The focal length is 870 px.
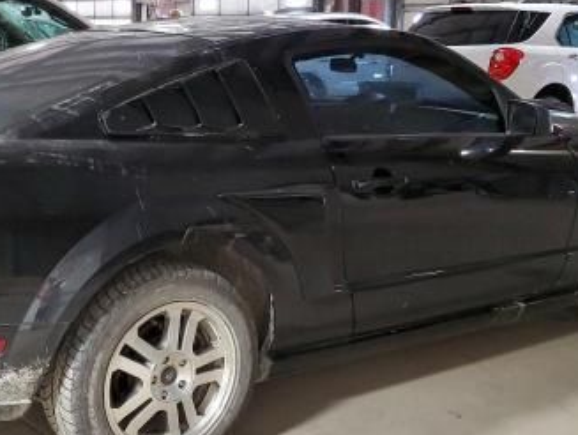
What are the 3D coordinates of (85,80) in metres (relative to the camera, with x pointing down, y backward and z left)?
(-0.42, -2.66, 0.63)

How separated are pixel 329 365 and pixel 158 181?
0.93m

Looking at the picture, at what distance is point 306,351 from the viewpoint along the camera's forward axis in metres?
2.85

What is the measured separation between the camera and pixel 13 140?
90.3 inches

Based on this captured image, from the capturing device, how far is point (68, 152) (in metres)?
2.32

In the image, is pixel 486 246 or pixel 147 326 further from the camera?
pixel 486 246

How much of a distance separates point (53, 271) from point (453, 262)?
1561mm

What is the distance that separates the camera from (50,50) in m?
3.12

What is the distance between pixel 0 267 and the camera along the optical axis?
2141mm

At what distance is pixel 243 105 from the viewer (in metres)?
2.71

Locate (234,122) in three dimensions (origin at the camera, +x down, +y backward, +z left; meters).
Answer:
(-0.29, -2.68, 0.17)

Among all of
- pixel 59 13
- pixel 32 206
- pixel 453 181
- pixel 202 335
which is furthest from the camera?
pixel 59 13

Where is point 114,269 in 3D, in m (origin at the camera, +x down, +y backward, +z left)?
(0.14, -2.31, 0.47)

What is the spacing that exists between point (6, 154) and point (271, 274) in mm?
887

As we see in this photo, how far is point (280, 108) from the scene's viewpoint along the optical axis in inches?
110

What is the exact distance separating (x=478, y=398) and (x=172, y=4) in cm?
2077

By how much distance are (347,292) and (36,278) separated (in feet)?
3.59

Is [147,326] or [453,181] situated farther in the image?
[453,181]

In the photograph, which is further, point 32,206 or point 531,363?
point 531,363

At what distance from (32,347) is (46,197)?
0.40 m

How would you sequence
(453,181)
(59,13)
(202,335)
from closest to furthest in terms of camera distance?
(202,335)
(453,181)
(59,13)

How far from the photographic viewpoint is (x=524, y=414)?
3.18 metres

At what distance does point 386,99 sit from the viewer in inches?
133
